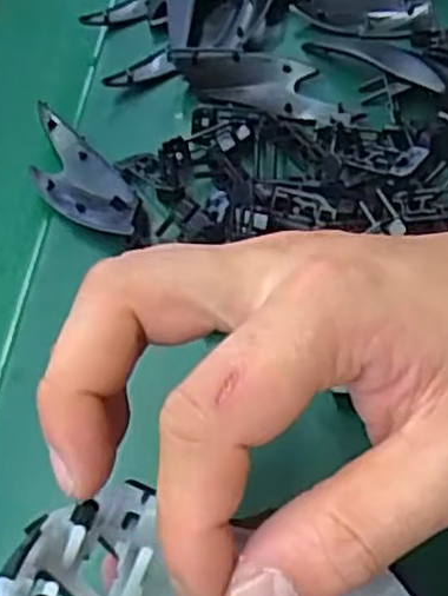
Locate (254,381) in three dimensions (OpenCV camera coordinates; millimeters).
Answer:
(7, 19, 189)

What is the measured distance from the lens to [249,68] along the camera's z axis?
0.416m

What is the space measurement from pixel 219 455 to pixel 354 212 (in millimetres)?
195

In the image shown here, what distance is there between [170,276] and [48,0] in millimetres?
326

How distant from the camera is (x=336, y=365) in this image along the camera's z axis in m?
0.196

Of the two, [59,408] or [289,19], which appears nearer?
[59,408]

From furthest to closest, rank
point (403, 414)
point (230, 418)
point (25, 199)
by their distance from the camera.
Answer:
point (25, 199) > point (403, 414) > point (230, 418)

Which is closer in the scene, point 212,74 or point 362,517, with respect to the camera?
point 362,517

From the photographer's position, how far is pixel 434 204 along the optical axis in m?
0.355

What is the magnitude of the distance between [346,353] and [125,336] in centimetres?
5.4

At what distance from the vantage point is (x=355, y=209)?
36.0 cm

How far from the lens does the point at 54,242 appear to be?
1.252 ft

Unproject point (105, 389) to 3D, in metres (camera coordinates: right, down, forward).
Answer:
(-0.029, 0.022, 0.207)

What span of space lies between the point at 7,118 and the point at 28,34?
0.062 m

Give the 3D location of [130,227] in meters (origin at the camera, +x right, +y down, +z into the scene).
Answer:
(-0.040, -0.031, 0.362)

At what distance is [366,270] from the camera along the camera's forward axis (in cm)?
20.4

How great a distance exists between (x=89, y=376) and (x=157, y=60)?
257mm

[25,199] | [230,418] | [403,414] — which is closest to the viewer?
[230,418]

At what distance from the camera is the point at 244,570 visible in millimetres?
198

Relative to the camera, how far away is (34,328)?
364 millimetres

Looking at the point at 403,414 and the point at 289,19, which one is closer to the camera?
the point at 403,414

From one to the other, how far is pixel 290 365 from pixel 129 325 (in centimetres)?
4.3

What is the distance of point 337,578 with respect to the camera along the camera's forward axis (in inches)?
7.76
